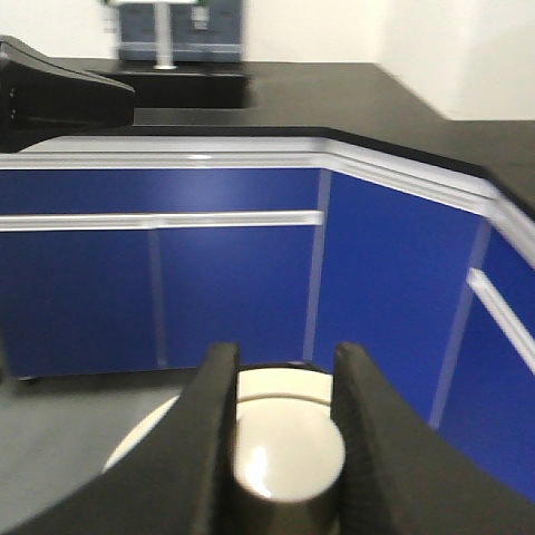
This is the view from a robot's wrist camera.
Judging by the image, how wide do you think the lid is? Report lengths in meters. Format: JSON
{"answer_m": 0.018}
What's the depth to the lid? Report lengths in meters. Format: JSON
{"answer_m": 0.091}
